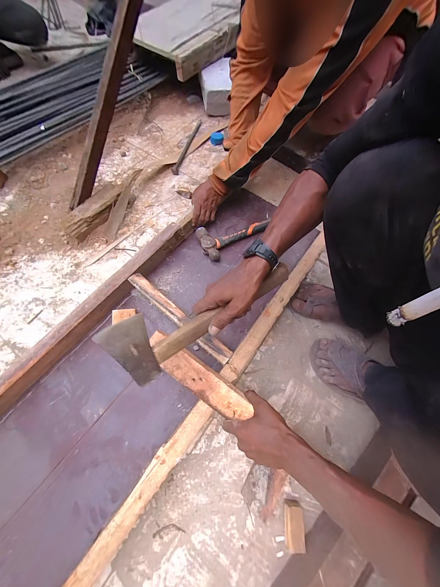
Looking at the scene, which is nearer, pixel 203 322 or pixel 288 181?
pixel 203 322

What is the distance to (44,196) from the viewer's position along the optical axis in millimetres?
731

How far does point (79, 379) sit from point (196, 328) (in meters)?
0.378

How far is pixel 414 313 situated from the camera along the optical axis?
0.364 ft

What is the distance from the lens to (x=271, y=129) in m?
0.484

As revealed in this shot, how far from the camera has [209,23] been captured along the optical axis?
84.3 centimetres

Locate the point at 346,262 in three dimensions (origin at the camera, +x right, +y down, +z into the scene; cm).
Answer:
(21.8, -5.4, 34.3)

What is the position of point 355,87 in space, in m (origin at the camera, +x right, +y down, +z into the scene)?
(0.325, -0.495, 0.478)

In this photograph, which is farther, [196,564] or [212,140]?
[212,140]

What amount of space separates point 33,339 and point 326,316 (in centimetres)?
79.5

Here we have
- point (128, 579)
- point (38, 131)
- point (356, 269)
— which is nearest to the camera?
point (356, 269)

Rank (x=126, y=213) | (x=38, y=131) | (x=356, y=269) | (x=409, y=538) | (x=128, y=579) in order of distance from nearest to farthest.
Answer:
(x=409, y=538), (x=356, y=269), (x=128, y=579), (x=126, y=213), (x=38, y=131)

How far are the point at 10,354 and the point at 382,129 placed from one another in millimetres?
871

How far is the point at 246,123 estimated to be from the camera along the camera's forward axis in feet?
1.936

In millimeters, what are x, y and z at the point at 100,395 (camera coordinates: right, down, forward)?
(-282, 241, 472)

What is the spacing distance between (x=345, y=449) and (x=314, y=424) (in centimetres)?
8.0

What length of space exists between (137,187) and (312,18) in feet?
2.170

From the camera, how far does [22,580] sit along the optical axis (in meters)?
0.354

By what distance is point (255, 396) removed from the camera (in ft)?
1.296

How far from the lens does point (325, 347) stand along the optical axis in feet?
1.706

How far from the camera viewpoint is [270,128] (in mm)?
483

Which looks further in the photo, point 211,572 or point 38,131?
point 38,131

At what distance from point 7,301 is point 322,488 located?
0.856 meters
